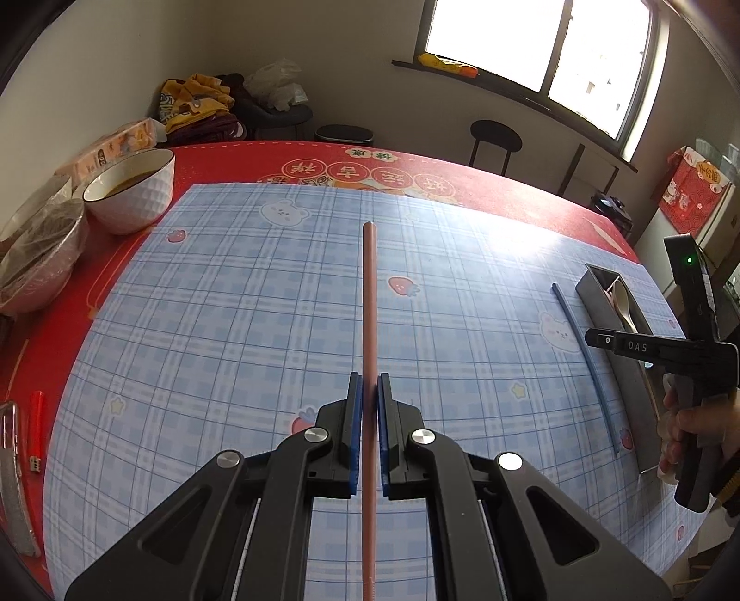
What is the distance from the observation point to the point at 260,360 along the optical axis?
20.1cm

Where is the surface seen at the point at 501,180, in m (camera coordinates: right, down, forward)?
(0.290, -0.275, 0.525)

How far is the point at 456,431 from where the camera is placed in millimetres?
186

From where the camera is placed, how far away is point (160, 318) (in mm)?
207

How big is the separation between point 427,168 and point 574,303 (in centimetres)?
35.3

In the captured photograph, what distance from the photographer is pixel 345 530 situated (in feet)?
0.441

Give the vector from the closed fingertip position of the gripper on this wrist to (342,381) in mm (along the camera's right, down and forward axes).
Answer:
(-18, 18, 71)

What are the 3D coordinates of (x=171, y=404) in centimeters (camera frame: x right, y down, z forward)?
(-14.4, 7.1, 16.4)

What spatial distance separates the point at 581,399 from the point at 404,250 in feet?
0.815

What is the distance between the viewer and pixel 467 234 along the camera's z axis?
351mm

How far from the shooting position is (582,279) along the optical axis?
1.006ft

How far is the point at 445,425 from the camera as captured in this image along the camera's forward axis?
7.43 inches

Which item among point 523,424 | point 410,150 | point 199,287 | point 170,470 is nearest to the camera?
point 170,470

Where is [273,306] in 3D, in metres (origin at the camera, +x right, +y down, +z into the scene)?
(-0.081, -0.001, 0.235)

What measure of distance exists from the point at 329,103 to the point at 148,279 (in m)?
1.106

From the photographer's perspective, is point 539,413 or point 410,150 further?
point 410,150

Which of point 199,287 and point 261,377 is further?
point 199,287

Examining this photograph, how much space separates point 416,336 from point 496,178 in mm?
485

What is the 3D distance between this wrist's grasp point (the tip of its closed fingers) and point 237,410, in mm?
106

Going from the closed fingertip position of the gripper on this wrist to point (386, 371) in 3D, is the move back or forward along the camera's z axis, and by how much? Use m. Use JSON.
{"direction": "forward", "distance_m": 0.081}

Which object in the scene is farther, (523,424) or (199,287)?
(199,287)

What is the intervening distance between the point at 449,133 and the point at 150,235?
48.02 inches

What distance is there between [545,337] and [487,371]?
94 mm

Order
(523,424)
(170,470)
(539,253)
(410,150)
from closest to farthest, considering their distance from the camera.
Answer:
(170,470)
(523,424)
(539,253)
(410,150)

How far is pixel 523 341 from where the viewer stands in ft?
0.815

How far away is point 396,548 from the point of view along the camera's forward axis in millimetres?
129

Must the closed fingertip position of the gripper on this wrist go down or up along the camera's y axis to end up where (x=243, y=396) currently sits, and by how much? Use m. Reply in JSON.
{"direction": "down", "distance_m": 0.028}
